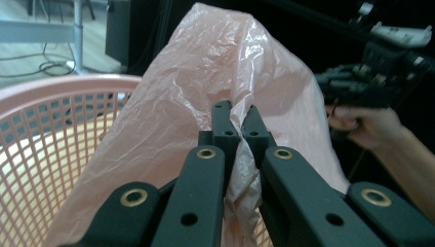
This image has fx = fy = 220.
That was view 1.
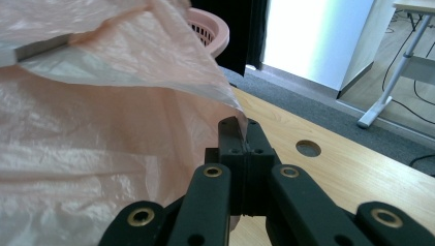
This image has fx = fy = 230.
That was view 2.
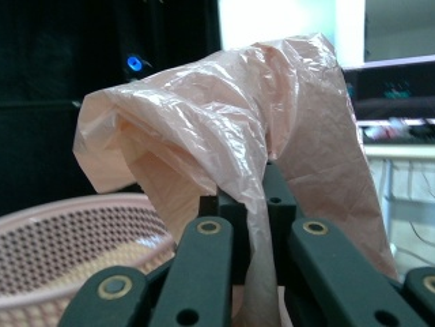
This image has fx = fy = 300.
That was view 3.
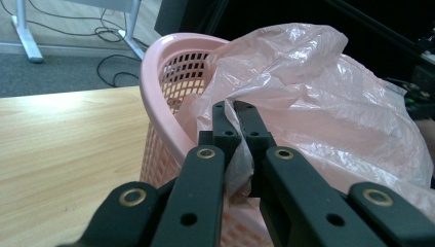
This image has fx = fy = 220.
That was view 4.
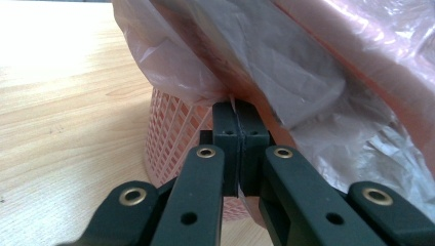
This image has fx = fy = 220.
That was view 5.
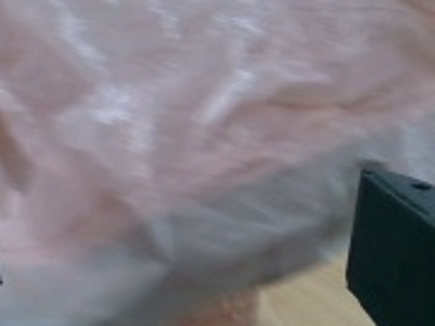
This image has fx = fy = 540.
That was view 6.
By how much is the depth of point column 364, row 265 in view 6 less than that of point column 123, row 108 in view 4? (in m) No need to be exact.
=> 0.38 m
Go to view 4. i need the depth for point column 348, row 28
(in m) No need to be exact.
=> About 1.10 m
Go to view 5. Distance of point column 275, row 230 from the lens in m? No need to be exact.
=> About 0.07 m
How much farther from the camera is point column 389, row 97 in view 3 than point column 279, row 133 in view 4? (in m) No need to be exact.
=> 1.44 m
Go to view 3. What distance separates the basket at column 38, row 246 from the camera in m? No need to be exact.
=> About 0.43 m
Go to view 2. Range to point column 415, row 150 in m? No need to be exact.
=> About 1.32 m
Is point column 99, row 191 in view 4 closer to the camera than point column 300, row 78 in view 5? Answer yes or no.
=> No
